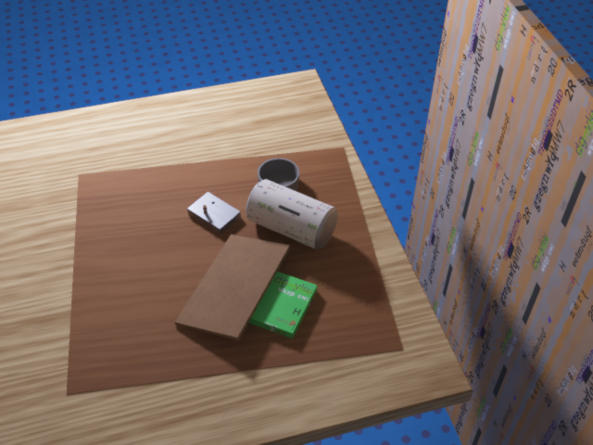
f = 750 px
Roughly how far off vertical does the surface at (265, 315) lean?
90 degrees

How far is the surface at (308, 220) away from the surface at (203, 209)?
169 mm

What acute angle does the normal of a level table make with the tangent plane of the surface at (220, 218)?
90 degrees

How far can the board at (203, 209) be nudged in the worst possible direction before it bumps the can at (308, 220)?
18 mm

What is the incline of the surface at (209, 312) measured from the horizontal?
12 degrees

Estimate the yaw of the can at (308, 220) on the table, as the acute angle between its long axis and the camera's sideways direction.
30 degrees

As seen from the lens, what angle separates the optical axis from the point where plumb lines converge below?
42 degrees

